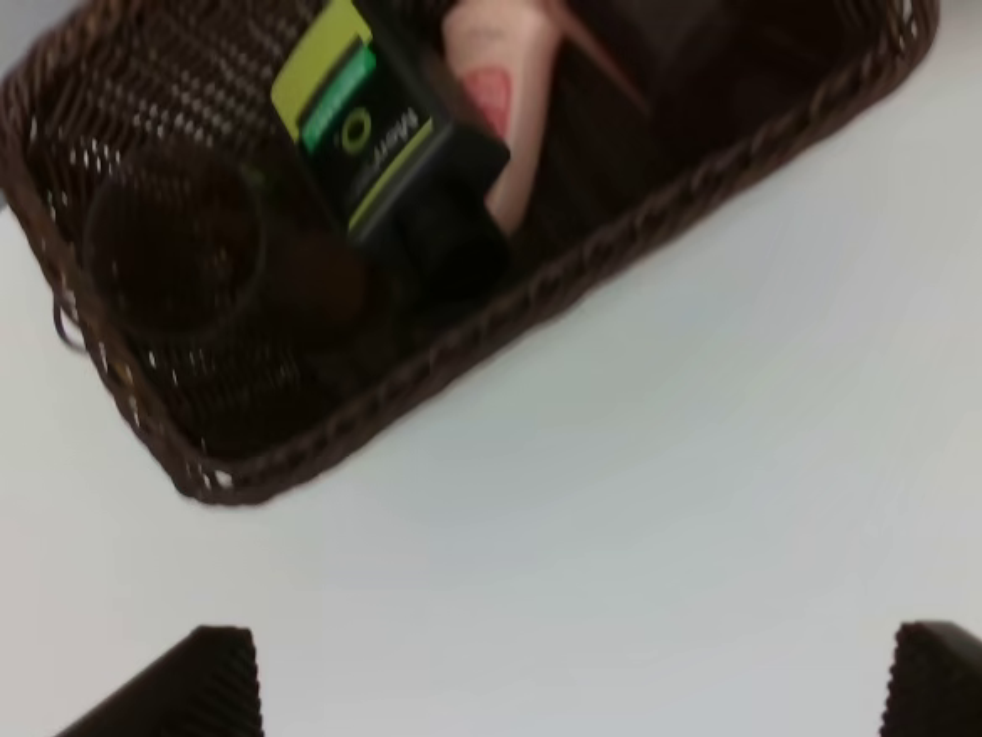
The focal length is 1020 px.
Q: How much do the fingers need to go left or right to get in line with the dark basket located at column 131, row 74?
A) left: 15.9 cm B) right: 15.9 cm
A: A
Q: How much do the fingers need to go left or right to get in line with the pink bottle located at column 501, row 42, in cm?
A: Left: 1.9 cm
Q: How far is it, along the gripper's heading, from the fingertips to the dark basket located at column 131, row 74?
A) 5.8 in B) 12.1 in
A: B
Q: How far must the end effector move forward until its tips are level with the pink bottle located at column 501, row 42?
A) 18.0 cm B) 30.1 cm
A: B
